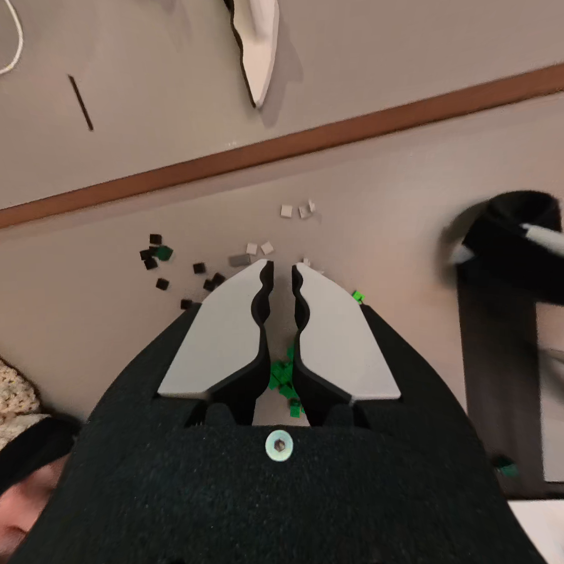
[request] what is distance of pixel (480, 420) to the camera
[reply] Around 18 cm.
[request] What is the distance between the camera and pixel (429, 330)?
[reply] Its depth is about 18 cm.
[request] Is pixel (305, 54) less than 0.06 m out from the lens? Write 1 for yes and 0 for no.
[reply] 0
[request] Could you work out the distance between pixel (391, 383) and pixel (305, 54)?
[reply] About 18 cm apart.
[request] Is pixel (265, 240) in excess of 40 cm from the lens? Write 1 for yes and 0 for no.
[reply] 0
